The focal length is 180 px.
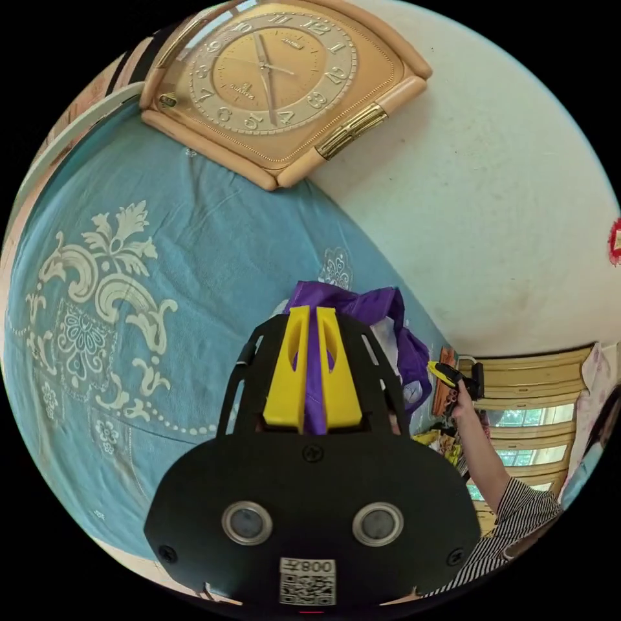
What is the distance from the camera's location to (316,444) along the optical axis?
0.050 meters

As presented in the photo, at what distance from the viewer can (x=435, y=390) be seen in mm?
933

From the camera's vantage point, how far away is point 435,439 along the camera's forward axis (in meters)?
0.696

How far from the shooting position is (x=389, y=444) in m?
0.048

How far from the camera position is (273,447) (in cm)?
4.8

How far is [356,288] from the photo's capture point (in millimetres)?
502

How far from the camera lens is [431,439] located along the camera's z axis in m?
0.702

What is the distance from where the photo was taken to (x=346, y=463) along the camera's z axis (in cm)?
4.4
